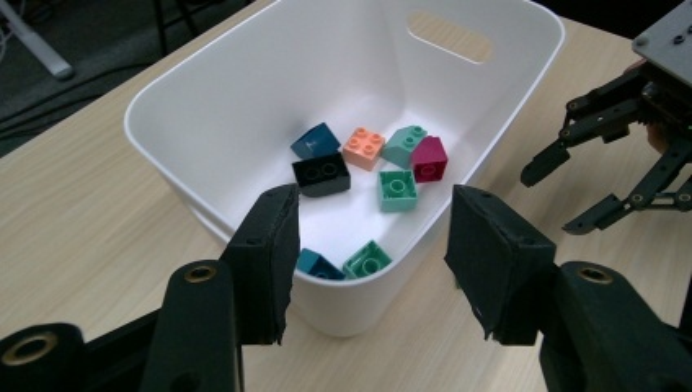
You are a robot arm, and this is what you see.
**Question:** what depth is pixel [146, 53] at
[meters] Digits only.
**Answer:** 1.501

**Question:** Of the two, pixel [340, 159] and pixel [49, 57], which one is farther back?
**Answer:** pixel [49, 57]

**Question:** Are the camera and pixel [175, 376] separated by more than 0.022 metres? (yes/no)
**Answer:** yes

**Question:** Give me the direct distance from pixel [431, 271] to pixel [340, 159]. [meters] Digits only.
**Answer:** 0.130

**Question:** Of the two, pixel [44, 136] and pixel [431, 271], which one is farther back?
**Answer:** pixel [44, 136]

